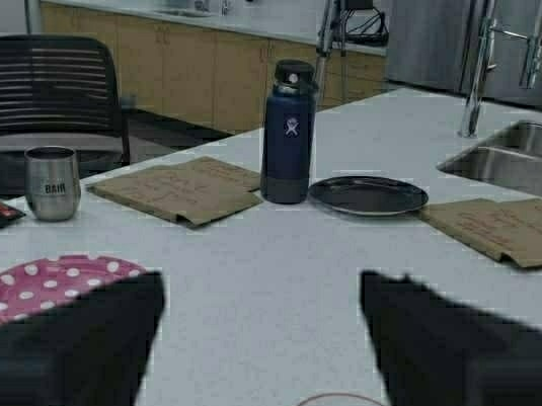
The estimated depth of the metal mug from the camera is 99.3 centimetres.
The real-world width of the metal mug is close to 7.6 centimetres.
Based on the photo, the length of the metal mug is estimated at 11.3 centimetres.
